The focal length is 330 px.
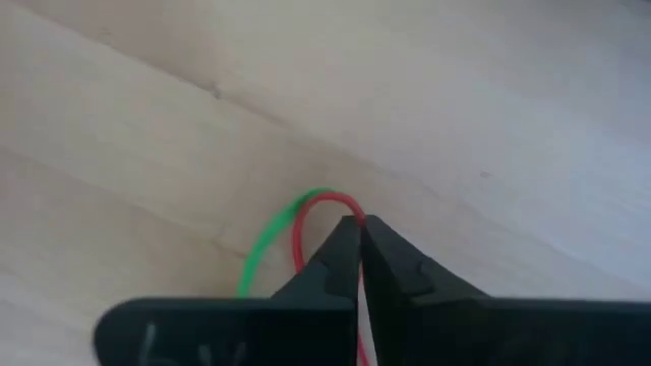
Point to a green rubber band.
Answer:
(267, 244)

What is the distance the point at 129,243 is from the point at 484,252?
0.13m

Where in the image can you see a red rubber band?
(323, 201)

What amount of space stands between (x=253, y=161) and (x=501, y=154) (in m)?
0.09

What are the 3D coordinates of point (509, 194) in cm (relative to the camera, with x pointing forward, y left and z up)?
(12.2, -6.7, -0.4)

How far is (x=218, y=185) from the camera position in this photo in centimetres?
11.7

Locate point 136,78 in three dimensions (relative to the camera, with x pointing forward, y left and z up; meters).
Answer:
(0.117, 0.067, 0.037)

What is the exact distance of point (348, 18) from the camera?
4.76 inches

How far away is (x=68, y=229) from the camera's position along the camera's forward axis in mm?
114

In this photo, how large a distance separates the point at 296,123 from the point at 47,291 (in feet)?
0.34

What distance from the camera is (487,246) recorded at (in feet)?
0.40

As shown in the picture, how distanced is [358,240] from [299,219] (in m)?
0.03

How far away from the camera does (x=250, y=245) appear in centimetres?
11.7

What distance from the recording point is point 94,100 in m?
0.12

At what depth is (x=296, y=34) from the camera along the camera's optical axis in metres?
0.12

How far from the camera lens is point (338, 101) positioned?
0.393 ft
